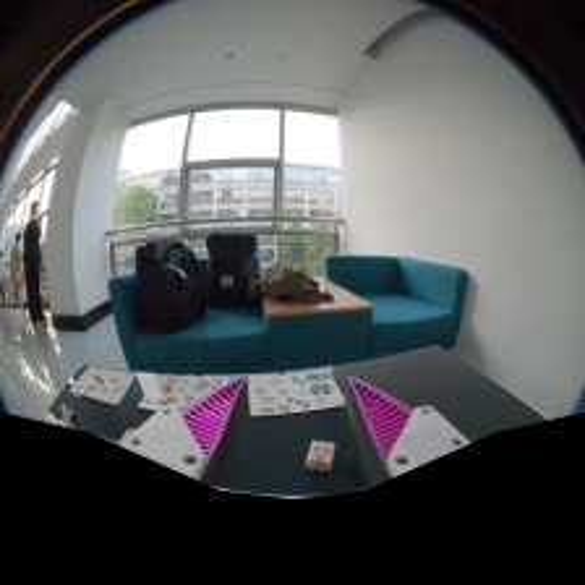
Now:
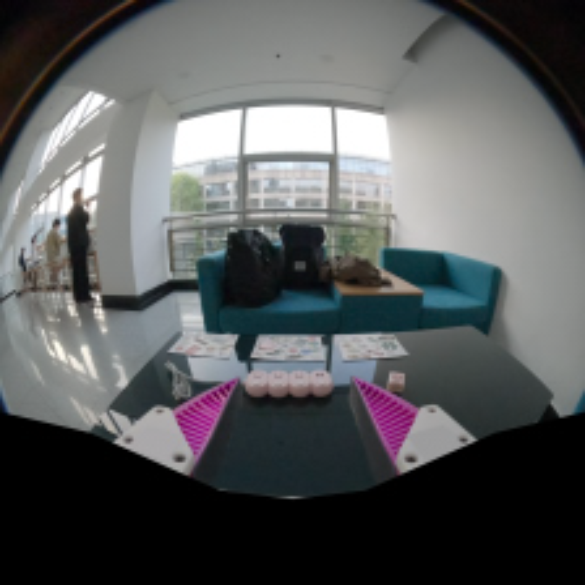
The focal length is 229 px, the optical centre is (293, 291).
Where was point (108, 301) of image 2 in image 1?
[57, 321]
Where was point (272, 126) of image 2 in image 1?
[218, 131]
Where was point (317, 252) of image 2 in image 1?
[247, 264]
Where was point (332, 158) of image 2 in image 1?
[277, 163]
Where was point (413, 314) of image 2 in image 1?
[362, 333]
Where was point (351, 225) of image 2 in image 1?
[296, 234]
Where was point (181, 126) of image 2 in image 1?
[130, 133]
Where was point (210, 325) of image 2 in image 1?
[127, 353]
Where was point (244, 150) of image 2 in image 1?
[187, 157]
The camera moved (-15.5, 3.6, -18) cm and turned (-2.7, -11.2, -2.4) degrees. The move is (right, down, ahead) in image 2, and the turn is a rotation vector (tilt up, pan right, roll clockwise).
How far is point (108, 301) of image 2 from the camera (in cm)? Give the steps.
Match in image 1: (57, 321)
Lens distortion: too large to triangulate
Depth ≈ 232.8 cm
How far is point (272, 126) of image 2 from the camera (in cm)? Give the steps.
Match in image 1: (218, 131)
Lens distortion: too large to triangulate
Depth ≈ 270.4 cm
